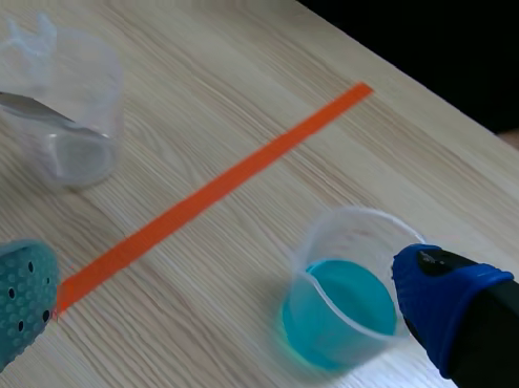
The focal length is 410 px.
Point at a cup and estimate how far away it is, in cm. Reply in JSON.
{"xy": [340, 315], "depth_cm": 22.5}
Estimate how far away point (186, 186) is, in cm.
36.4
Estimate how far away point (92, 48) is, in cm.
31.0
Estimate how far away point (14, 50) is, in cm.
29.2
